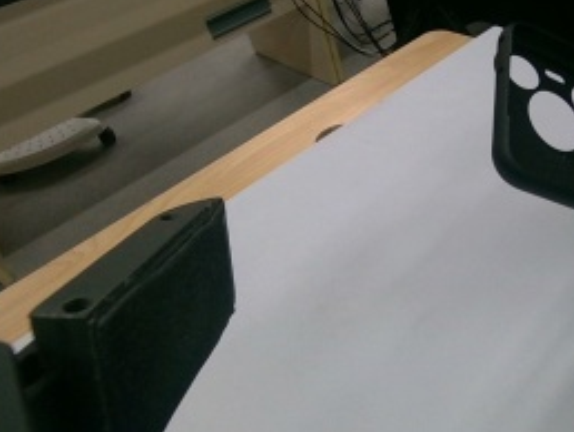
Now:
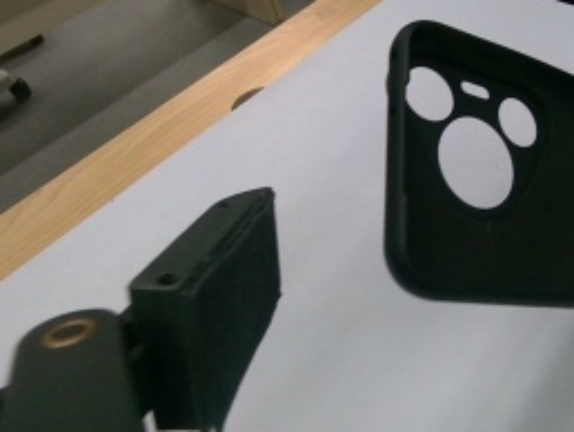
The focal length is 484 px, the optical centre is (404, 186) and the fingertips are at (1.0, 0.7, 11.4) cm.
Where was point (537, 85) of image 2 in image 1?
out of view
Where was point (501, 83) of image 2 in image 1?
out of view
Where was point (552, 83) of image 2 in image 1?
out of view
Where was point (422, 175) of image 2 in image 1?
[517, 114]
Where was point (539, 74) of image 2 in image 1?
out of view
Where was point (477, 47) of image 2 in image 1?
[559, 46]
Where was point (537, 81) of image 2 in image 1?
out of view
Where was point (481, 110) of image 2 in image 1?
[559, 89]
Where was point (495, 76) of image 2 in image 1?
[569, 70]
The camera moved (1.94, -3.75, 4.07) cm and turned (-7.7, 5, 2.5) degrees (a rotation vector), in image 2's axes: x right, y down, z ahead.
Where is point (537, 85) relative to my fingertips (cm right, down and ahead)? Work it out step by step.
In image 1: out of view, so can't triangulate
Depth by eye ≈ 17.2 cm
Right of the camera = (x - centre x) * depth / focal length = (537 - 404) * 17.2 / 484 = 4.7 cm
Down from the camera = (y - centre y) * depth / focal length = (85 - 186) * 17.2 / 484 = -3.6 cm
Offset = (right, down, depth) - fingertips = (4.7, -3.6, 17.2) - (1.0, 0.7, 11.4) = (3.7, -4.3, 5.8) cm
Between the fingers? no
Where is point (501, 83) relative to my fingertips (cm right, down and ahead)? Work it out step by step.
In image 1: out of view, so can't triangulate
Depth by eye ≈ 16.4 cm
Right of the camera = (x - centre x) * depth / focal length = (501 - 404) * 16.4 / 484 = 3.3 cm
Down from the camera = (y - centre y) * depth / focal length = (83 - 186) * 16.4 / 484 = -3.5 cm
Offset = (right, down, depth) - fingertips = (3.3, -3.5, 16.4) - (1.0, 0.7, 11.4) = (2.3, -4.2, 5.0) cm
Between the fingers? no
